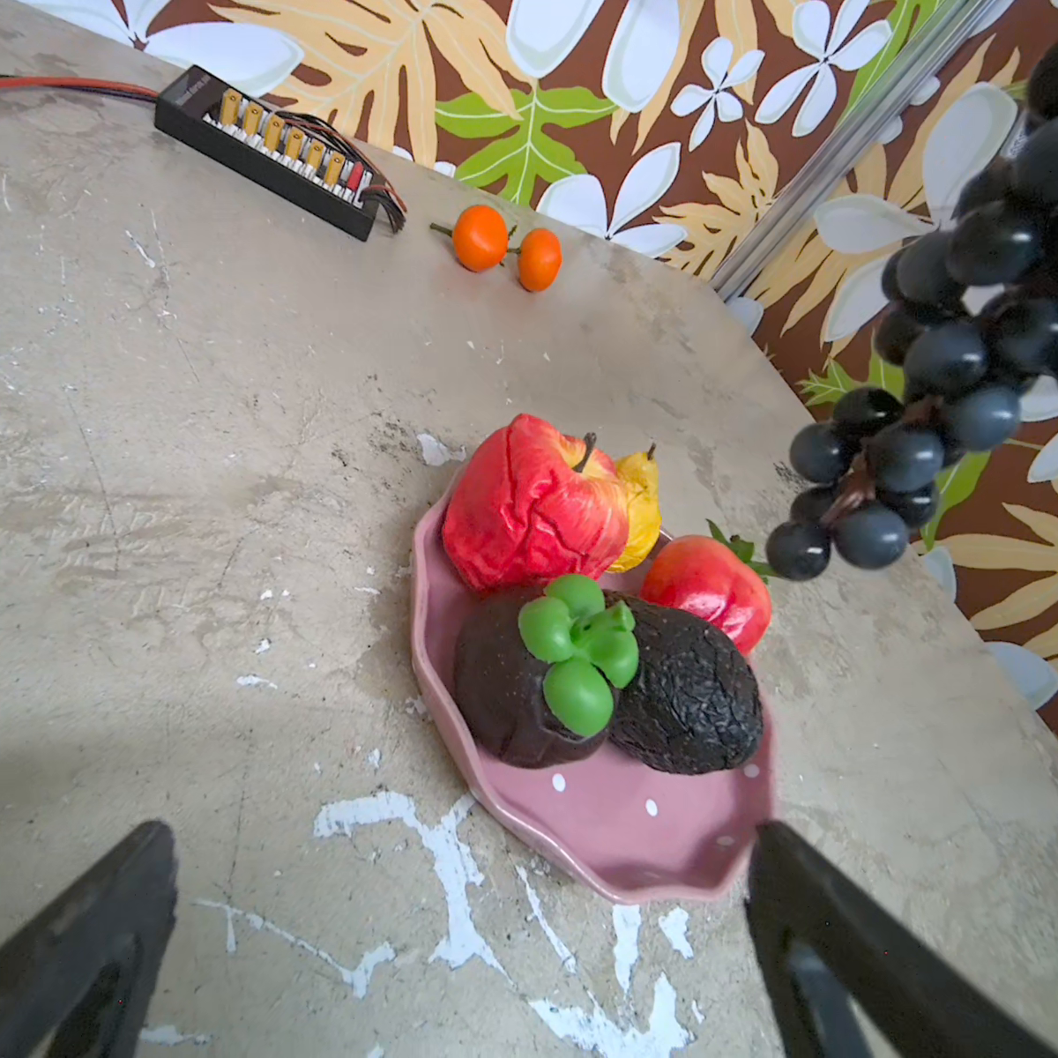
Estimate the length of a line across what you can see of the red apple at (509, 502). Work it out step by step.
Real span ≈ 7.2 cm
Edges: (446, 512), (625, 486)
Span in pixels = √((625 − 446)² + (512 − 486)²) = 181 px
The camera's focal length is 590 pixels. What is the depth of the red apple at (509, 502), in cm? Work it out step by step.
Depth = focal length × real span ÷ span in pixels = 590 × 7.2 ÷ 181 = 23.5 cm
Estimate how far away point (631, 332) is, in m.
0.552
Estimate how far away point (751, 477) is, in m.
0.502
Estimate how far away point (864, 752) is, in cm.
35.8
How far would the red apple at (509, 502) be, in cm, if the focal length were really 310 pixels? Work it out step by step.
Depth = focal length × real span ÷ span in pixels = 310 × 7.2 ÷ 181 = 12.3 cm
